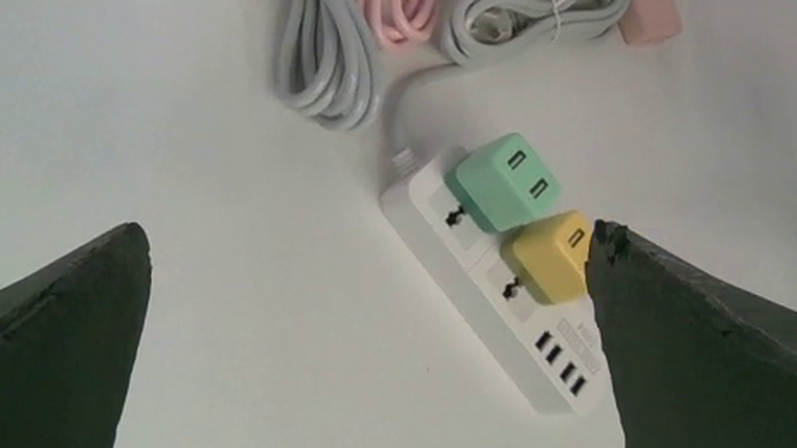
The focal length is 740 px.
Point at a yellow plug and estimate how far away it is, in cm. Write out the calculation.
Pixel: (546, 254)
Edges: (541, 222), (567, 300)
Size in pixels = √((567 - 541)² + (300 - 222)²) = 82 px
Actual size ≈ 4.2 cm
Depth = focal length · actual size / size in pixels = 740 · 4.2 / 82 = 37.9 cm
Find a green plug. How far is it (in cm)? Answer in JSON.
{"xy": [501, 180], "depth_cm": 35.7}
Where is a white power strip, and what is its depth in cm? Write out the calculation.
Pixel: (541, 340)
Edges: (417, 170), (598, 402)
Size in pixels = √((598 - 417)² + (402 - 170)²) = 294 px
Actual size ≈ 15.9 cm
Depth = focal length · actual size / size in pixels = 740 · 15.9 / 294 = 40.0 cm
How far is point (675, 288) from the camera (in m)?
0.106
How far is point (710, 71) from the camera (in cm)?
57.5
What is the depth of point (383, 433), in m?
0.367
